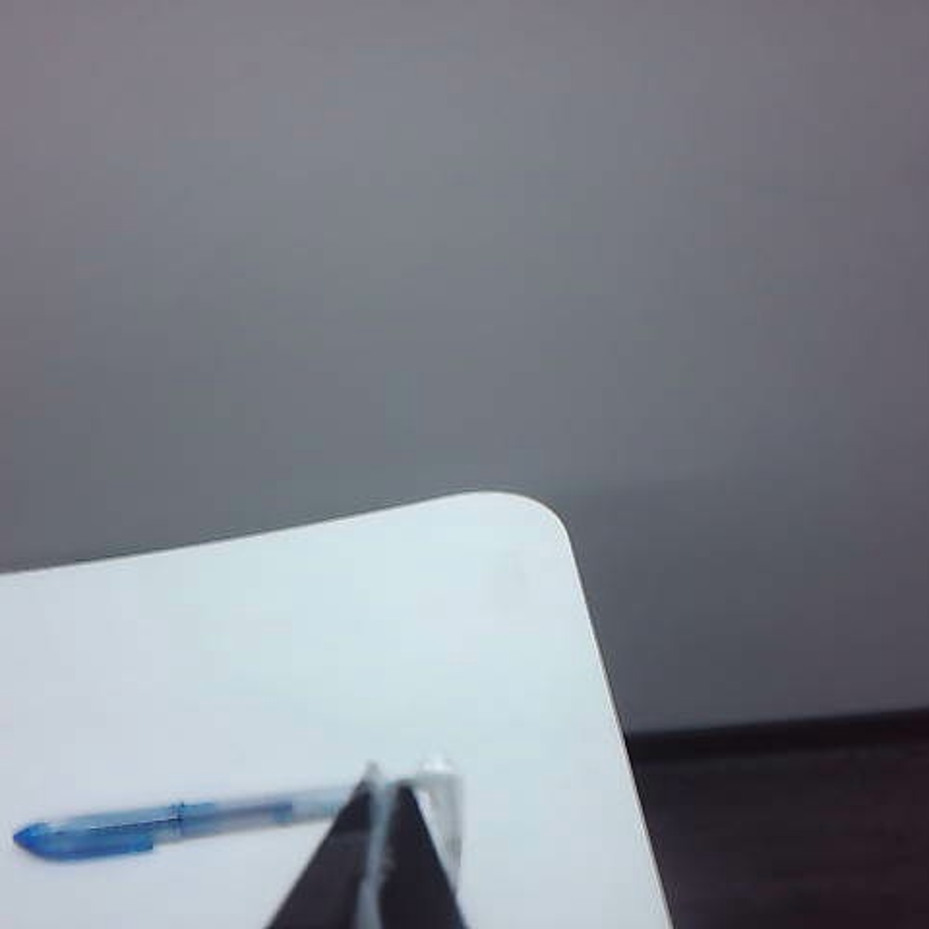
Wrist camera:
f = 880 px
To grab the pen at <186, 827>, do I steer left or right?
Left, I think.
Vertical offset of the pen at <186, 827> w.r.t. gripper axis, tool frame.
Nudge it 21.0 cm down.
